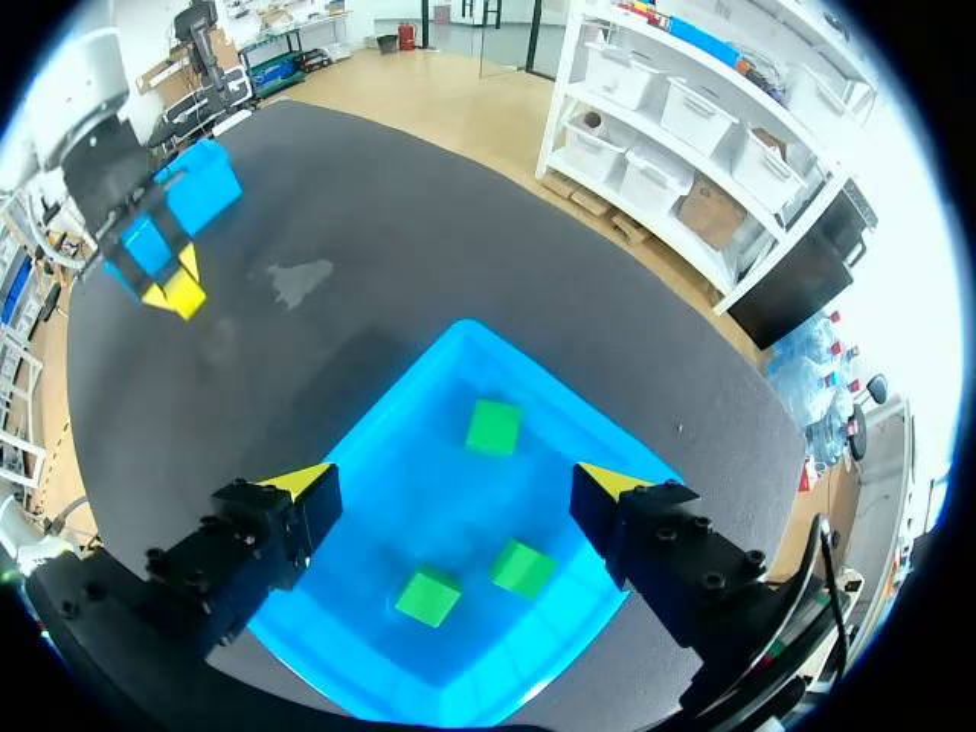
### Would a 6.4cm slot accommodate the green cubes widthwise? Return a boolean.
True

